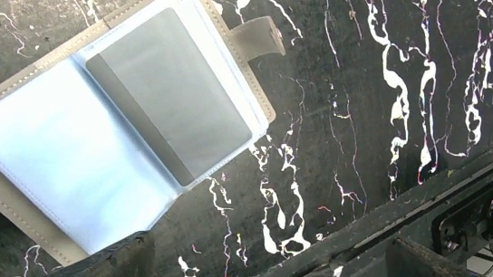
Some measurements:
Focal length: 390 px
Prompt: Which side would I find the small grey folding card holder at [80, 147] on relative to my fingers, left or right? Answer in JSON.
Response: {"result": "left"}

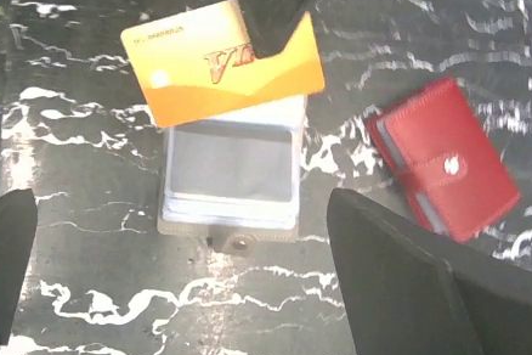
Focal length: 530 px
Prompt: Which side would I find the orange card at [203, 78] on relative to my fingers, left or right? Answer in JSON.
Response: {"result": "right"}

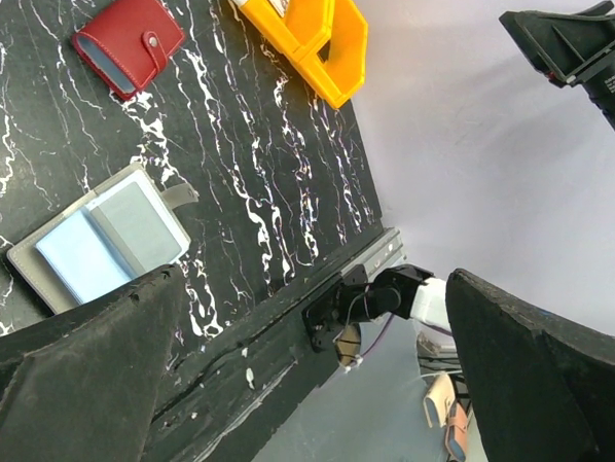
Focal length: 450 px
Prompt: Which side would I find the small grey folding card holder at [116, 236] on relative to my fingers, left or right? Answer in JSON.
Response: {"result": "left"}

